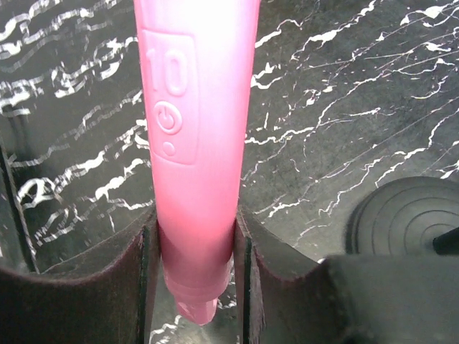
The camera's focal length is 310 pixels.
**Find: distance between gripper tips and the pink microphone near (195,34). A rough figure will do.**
around 9 centimeters

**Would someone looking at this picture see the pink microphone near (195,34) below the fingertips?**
no

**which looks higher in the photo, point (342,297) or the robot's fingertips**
the robot's fingertips

